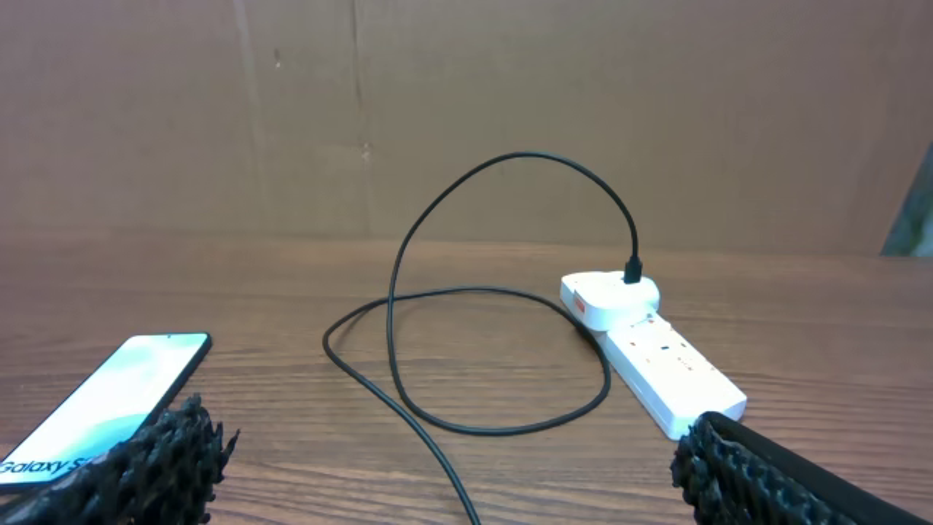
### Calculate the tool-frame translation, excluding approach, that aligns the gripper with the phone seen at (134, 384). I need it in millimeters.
259 millimeters left, 170 millimeters down.

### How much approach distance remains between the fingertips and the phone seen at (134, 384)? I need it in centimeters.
~22 centimeters.

